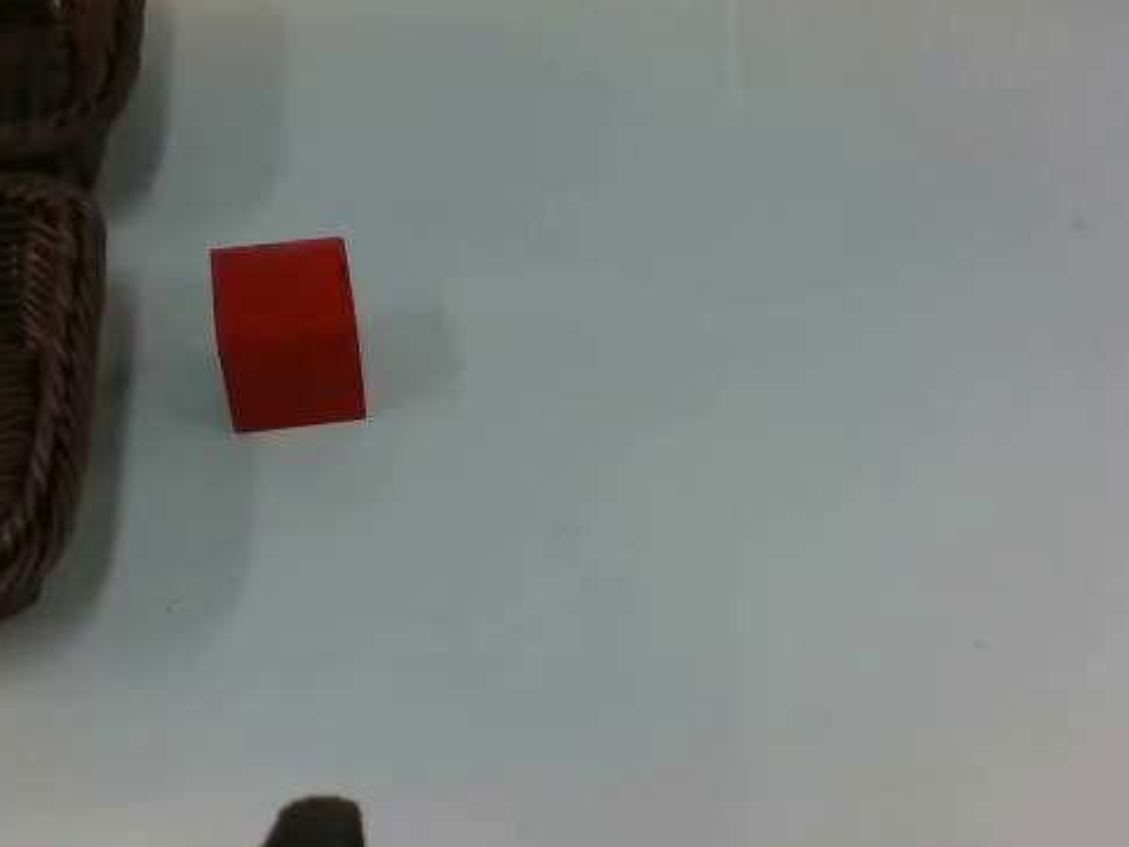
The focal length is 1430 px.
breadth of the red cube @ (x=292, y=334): 49 millimetres
